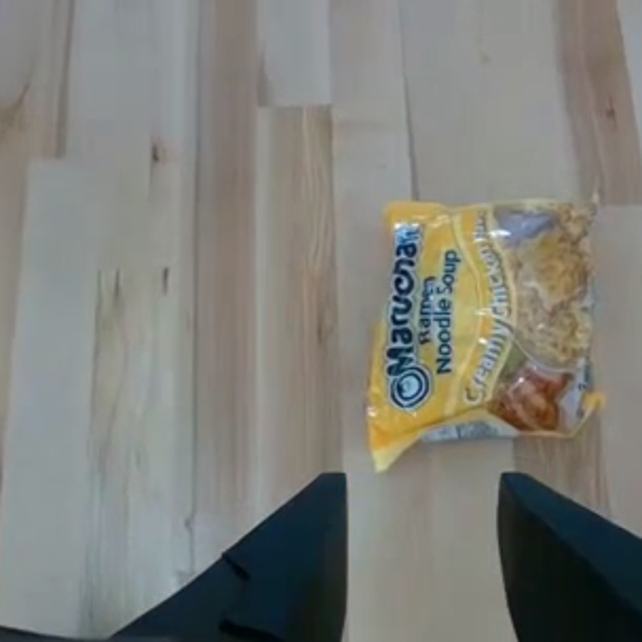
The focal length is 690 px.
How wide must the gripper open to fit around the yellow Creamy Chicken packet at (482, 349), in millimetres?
That'd be about 101 millimetres.

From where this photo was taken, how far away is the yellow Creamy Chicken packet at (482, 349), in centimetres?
Depth: 31.9 centimetres.

